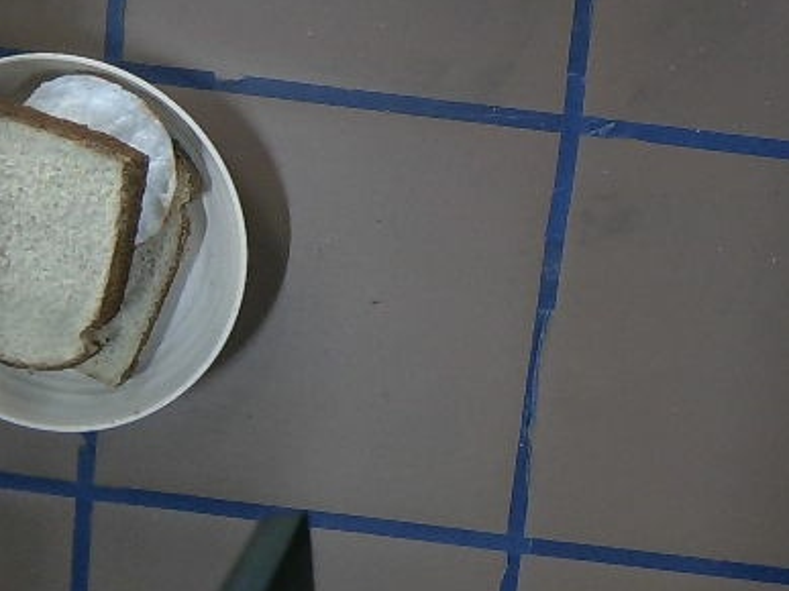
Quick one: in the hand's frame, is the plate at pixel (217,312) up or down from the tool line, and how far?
4.5 cm down
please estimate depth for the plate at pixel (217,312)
49.9 cm
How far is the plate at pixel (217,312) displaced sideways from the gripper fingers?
17.4 cm left
